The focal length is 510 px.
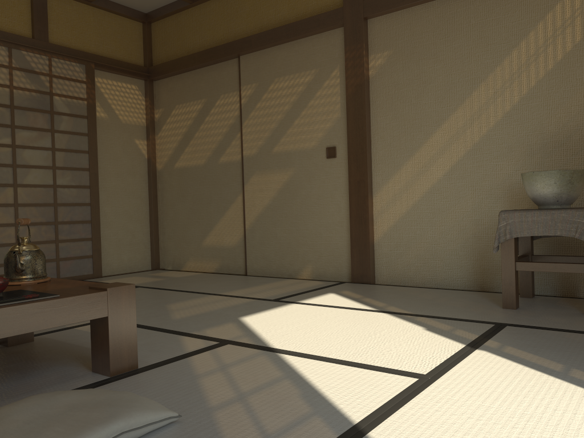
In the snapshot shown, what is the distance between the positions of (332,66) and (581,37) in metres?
1.94

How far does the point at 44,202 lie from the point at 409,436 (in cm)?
448

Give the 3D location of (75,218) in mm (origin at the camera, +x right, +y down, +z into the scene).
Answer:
(-2193, -3, 5124)

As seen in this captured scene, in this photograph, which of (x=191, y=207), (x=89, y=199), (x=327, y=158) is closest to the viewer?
(x=327, y=158)

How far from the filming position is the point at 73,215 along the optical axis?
5105 millimetres

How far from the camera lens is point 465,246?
151 inches

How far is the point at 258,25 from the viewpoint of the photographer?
196 inches

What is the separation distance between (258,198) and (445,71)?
2129 millimetres

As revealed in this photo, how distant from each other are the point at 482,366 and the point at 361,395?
57 centimetres

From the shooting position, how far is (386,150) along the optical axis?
13.7 ft

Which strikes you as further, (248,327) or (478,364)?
(248,327)

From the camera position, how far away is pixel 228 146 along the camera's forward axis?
5.30 m

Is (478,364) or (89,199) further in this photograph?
(89,199)

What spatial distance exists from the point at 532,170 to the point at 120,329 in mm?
2911

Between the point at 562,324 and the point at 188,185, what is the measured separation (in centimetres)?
412

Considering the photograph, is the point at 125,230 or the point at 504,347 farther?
the point at 125,230

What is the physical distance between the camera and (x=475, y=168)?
3761 millimetres

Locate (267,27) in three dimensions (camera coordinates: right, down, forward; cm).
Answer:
(-24, -186, 490)

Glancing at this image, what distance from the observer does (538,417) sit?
58.3 inches

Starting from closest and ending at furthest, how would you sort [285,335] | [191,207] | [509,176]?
1. [285,335]
2. [509,176]
3. [191,207]

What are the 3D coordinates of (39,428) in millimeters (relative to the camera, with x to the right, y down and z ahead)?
(-661, 547, 1324)

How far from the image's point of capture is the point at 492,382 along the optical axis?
1790 millimetres

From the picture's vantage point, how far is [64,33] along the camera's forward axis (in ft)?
17.0
